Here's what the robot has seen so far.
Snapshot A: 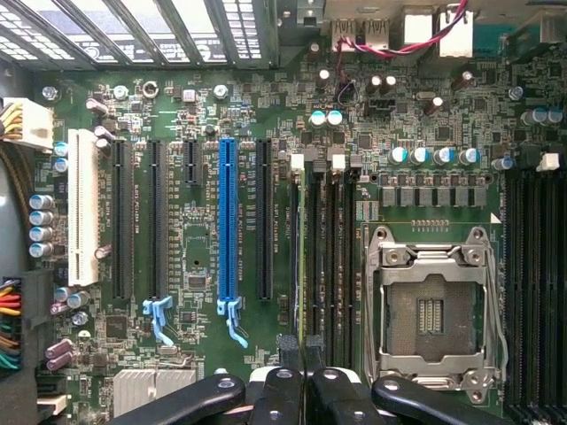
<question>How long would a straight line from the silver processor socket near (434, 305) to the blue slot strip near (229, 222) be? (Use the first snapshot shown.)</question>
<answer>0.128 metres</answer>
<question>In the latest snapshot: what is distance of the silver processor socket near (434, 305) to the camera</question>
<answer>0.201 metres</answer>
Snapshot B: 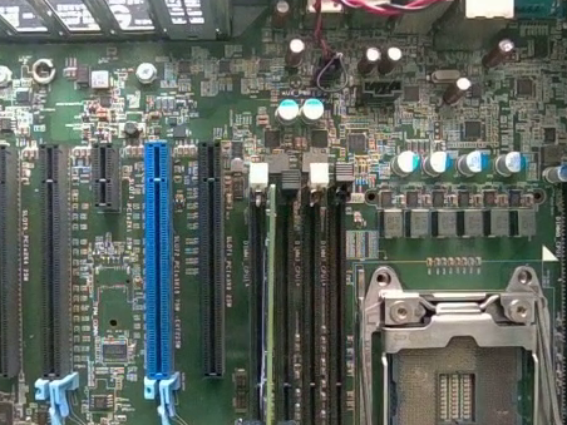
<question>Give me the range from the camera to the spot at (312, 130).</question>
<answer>0.202 metres</answer>
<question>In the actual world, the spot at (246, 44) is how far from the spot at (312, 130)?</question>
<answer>0.043 metres</answer>
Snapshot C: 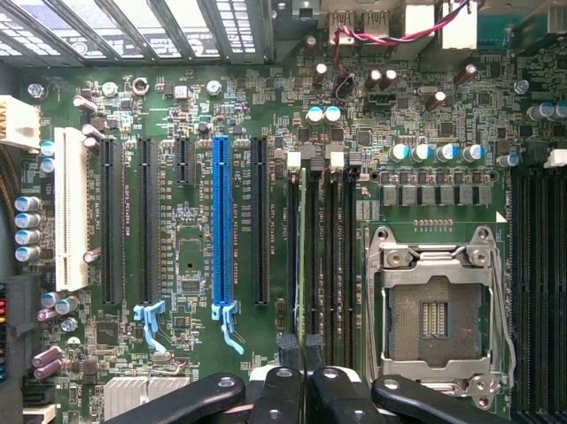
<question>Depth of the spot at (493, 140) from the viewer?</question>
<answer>0.195 metres</answer>
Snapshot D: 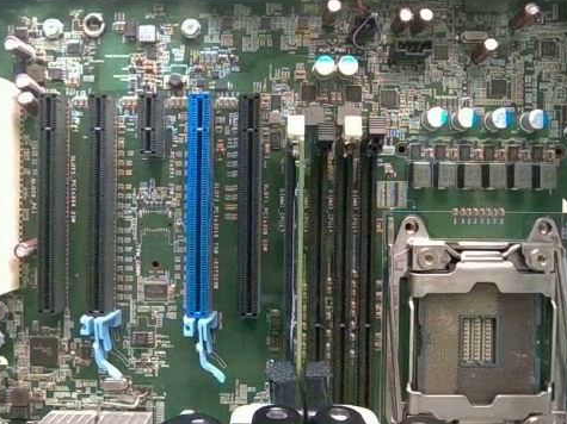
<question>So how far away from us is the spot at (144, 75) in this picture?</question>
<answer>0.197 metres</answer>
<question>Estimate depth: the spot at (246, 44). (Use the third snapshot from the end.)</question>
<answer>0.203 metres</answer>
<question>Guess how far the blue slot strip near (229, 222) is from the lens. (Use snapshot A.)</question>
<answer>0.197 metres</answer>
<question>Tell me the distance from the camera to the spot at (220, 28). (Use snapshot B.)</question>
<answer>0.194 metres</answer>
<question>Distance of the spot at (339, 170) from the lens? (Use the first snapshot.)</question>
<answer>0.186 metres</answer>
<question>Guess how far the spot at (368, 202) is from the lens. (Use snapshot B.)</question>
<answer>0.201 metres</answer>
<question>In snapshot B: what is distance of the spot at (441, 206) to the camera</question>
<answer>0.203 metres</answer>
